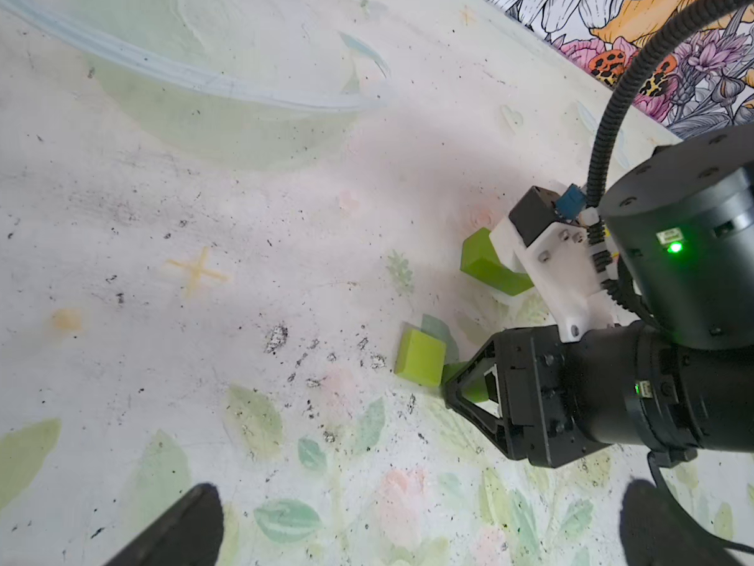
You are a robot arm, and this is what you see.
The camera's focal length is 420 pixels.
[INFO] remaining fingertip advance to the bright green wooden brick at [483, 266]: 253mm.
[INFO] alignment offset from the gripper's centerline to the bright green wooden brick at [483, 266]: 53mm to the right / 67mm down.
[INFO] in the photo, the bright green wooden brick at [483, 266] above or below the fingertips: Above.
